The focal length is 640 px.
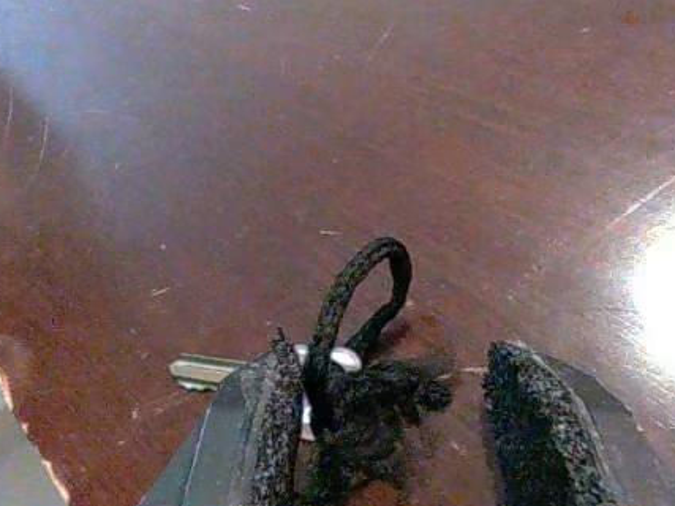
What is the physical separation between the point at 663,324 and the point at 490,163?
56 millimetres

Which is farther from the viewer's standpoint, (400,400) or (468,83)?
(468,83)

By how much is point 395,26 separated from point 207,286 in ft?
0.332

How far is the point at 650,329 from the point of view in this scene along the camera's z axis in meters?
0.115

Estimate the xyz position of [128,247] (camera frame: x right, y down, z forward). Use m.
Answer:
(-0.058, -0.001, 0.178)

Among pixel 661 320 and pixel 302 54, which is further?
pixel 302 54

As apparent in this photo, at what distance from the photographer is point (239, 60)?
219 mm

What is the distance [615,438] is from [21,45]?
0.922 feet

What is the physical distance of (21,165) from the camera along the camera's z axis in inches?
8.86

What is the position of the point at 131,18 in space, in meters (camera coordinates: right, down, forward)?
(-0.081, -0.093, 0.260)

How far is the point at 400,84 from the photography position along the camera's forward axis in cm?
18.2

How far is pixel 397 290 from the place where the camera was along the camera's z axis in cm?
13.0

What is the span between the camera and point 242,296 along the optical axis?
5.98 inches

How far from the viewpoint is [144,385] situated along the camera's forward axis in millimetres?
145

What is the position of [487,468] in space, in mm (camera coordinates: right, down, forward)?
(26, 38, 109)

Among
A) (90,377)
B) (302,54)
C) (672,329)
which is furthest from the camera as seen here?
(302,54)

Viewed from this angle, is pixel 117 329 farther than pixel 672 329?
Yes

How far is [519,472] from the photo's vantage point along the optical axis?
0.308 ft

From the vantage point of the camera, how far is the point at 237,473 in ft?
0.247

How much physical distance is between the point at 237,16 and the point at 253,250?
4.49 inches

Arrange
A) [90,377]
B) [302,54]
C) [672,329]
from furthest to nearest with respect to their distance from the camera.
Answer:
[302,54] > [90,377] > [672,329]

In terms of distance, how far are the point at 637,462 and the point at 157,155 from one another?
0.545ft

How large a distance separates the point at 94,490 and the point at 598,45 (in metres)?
0.159
